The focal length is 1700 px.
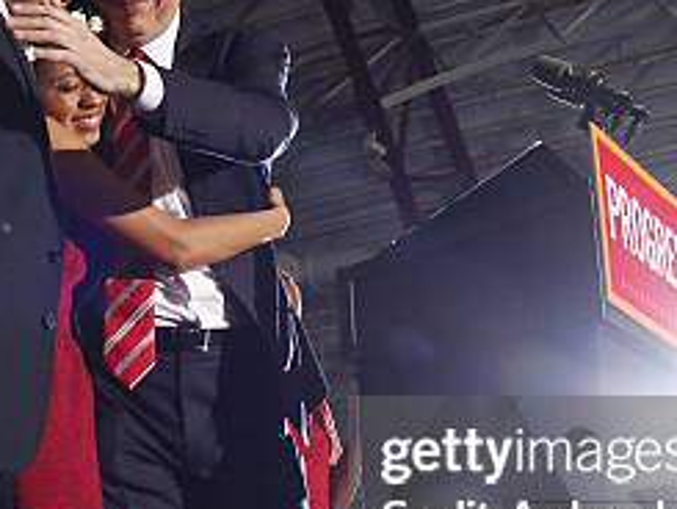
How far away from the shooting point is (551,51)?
1237 centimetres

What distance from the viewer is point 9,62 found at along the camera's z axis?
6.21 ft

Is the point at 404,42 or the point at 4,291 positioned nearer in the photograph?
the point at 4,291

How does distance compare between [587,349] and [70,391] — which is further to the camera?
[587,349]

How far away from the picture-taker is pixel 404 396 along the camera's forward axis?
3.10 meters

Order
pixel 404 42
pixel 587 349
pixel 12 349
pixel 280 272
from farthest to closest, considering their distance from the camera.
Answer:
pixel 404 42, pixel 587 349, pixel 280 272, pixel 12 349

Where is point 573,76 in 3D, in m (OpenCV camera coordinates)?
(0.60, -0.46, 4.49)

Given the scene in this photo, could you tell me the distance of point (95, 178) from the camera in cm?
212

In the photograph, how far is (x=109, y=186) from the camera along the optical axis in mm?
2111

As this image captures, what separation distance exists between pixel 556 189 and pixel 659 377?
38 cm

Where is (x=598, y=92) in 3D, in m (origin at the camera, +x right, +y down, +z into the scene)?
(0.67, -0.42, 4.48)

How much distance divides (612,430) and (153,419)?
1078 mm

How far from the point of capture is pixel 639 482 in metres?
2.89

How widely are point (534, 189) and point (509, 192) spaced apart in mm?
57

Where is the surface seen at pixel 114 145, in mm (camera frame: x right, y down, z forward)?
(-290, -142, 2195)

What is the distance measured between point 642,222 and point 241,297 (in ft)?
3.85

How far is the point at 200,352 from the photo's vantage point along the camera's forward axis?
212 cm

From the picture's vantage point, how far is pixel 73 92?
83.9 inches

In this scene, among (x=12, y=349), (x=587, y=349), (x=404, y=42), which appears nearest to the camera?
(x=12, y=349)

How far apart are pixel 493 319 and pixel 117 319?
1123mm

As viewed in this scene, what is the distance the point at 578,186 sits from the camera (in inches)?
123

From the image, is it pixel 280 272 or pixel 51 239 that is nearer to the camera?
pixel 51 239

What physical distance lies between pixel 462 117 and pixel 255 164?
1115 cm
